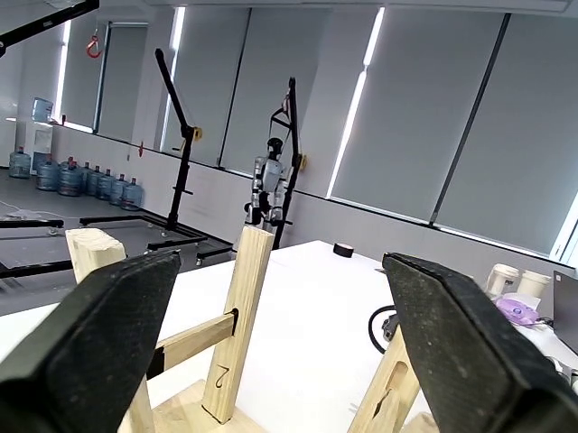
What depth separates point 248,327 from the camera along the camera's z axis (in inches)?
10.58

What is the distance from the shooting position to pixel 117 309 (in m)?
0.064

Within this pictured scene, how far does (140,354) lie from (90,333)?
2.1 cm

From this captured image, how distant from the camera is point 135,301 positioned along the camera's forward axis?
2.77 inches

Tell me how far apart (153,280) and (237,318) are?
199 millimetres

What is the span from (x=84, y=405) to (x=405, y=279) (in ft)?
0.272

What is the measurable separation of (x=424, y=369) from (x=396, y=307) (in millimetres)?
21

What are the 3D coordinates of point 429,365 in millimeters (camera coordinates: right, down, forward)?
(35, 33, 69)

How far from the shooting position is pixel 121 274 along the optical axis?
67 mm

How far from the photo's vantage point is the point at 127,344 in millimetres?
68

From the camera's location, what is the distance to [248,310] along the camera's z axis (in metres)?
0.262

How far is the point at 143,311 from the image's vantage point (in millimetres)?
74

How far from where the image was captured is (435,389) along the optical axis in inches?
2.61

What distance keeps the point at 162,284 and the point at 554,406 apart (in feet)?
0.300

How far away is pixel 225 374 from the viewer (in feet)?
0.925

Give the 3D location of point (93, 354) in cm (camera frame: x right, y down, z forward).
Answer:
(-4.0, 2.5, 5.7)

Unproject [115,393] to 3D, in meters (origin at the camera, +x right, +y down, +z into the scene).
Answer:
(-0.040, 0.037, 0.063)

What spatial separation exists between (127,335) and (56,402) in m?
0.021
